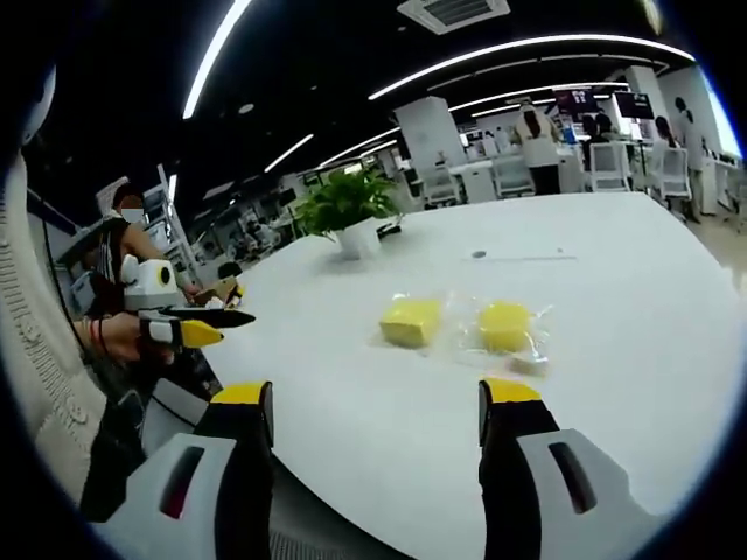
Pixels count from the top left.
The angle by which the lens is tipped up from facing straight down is 67°.
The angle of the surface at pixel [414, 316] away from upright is 89°.
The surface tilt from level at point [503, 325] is 7°.
